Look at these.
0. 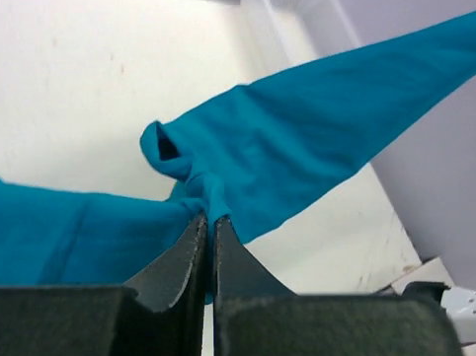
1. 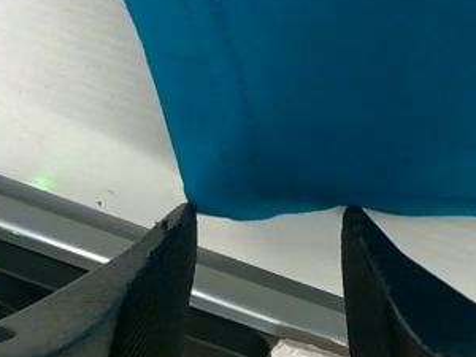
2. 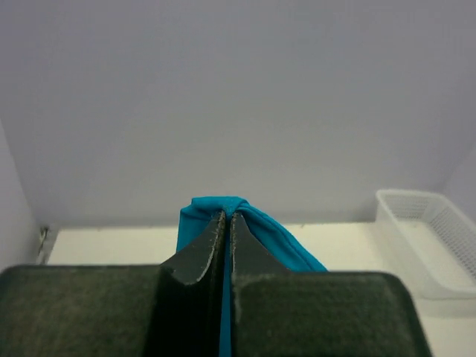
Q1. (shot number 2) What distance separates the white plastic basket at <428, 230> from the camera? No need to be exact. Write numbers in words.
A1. Ninety-five centimetres.

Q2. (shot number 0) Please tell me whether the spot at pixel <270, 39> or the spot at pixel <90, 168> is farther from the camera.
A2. The spot at pixel <270, 39>.

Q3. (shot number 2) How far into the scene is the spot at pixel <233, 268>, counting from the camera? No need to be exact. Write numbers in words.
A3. Eight centimetres.

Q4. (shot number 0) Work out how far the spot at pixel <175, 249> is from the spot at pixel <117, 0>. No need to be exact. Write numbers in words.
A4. Seventy-two centimetres.

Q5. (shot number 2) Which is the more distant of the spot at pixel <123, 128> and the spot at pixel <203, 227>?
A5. The spot at pixel <123, 128>.

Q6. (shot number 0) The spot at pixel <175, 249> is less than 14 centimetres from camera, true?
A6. Yes.

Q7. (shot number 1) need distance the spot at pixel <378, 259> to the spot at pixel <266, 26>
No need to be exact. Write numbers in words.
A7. Five centimetres.

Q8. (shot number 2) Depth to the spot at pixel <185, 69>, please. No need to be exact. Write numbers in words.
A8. Fifty-five centimetres.

